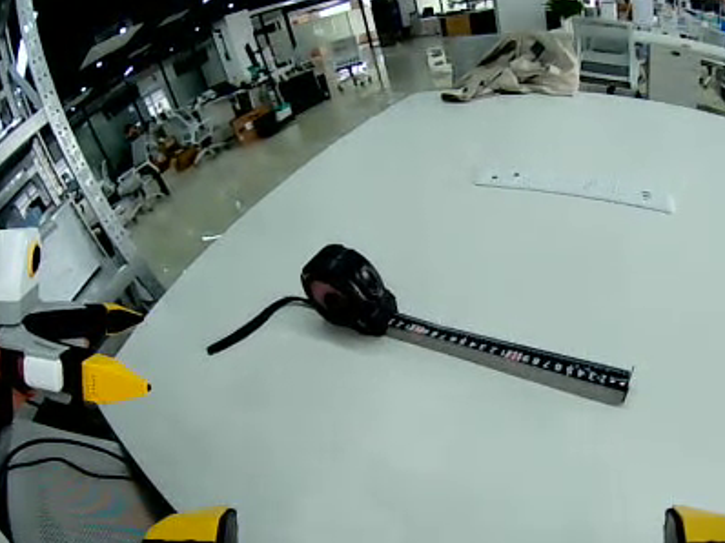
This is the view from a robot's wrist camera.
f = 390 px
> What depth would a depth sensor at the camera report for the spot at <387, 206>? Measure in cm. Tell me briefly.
It's 58.9 centimeters away.
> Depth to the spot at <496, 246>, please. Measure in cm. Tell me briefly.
Its depth is about 43.5 centimeters.
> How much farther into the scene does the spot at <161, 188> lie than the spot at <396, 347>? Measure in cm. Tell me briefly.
The spot at <161, 188> is farther by 390.7 centimeters.
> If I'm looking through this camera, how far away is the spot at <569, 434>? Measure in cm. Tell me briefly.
Approximately 24.0 centimeters.
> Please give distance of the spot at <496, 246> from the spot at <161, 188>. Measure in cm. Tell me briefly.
Approximately 480.9 centimeters.
